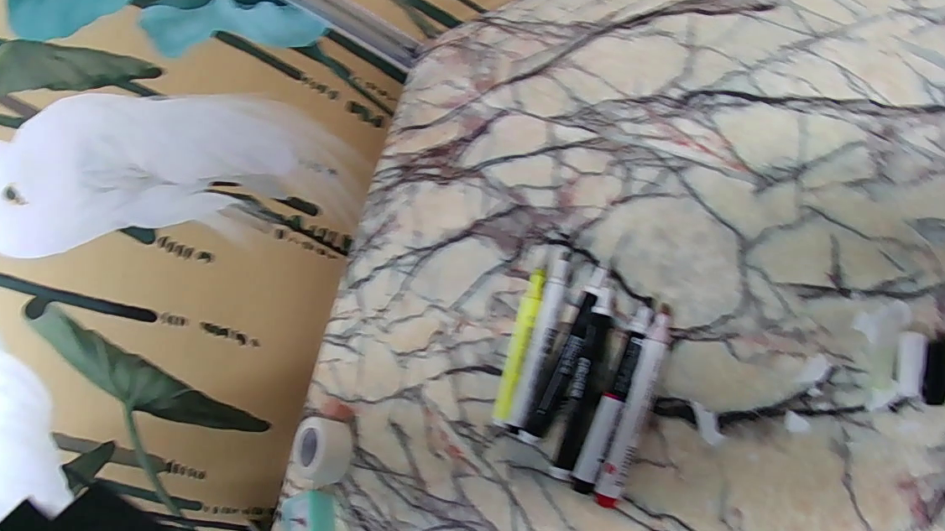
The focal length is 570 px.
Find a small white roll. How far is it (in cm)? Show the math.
Location: (322, 449)
Edges: (313, 485), (330, 418)
Apparent size = √((330 − 313)² + (485 − 418)²) = 69 px
Physical size ≈ 7.2 cm
Depth = focal length × physical size / apparent size = 570 × 7.2 / 69 = 59.5 cm
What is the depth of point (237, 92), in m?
0.678
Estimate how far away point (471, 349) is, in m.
0.475
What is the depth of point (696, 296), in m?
0.323
